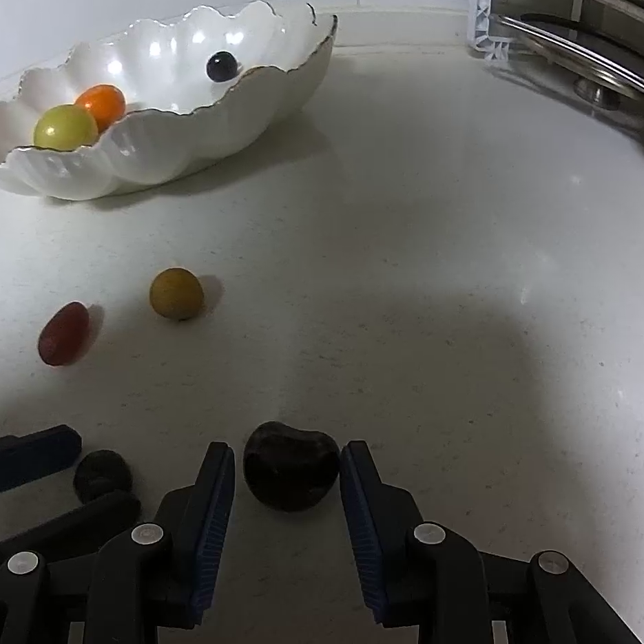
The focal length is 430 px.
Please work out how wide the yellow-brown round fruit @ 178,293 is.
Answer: 0.9 inches
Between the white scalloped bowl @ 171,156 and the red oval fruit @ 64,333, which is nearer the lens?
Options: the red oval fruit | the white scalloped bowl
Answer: the red oval fruit
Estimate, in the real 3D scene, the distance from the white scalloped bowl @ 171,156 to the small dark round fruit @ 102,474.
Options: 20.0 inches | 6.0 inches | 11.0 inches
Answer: 6.0 inches
